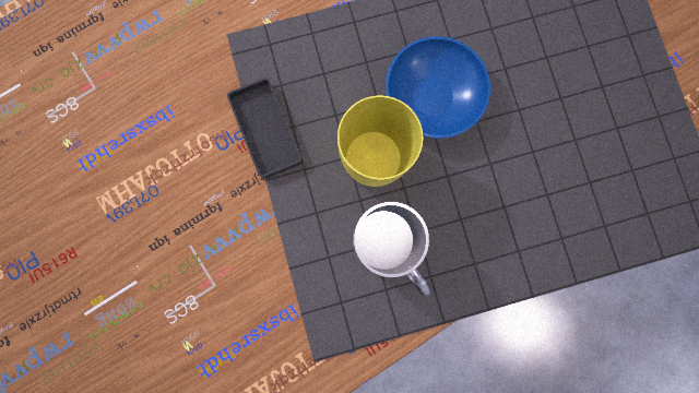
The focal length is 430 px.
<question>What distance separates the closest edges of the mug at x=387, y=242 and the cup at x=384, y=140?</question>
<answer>2.1 centimeters</answer>
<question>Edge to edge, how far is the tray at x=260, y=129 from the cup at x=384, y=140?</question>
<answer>5.0 centimeters</answer>
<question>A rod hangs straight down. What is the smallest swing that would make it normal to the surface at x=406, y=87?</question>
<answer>27 degrees</answer>
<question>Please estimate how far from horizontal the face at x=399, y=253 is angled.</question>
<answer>1 degree</answer>
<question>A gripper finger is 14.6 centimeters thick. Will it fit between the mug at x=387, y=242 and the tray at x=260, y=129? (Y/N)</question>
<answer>N</answer>
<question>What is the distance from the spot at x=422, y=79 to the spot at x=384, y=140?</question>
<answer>9.3 centimeters</answer>
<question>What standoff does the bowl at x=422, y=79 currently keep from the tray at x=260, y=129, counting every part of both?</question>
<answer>12.1 centimeters</answer>
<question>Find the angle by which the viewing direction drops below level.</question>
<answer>84 degrees</answer>
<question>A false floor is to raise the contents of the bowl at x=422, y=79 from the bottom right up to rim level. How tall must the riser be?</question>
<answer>3.2 centimeters</answer>
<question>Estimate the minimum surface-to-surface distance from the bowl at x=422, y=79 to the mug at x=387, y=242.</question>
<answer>9.2 centimeters</answer>
